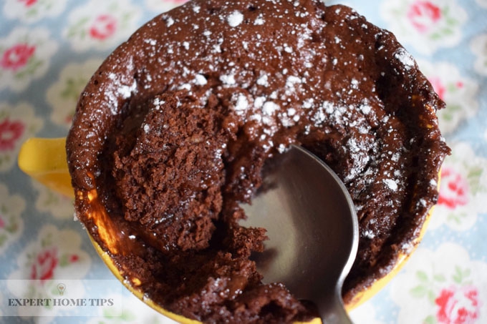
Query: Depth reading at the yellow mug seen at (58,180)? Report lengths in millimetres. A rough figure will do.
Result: 201 mm
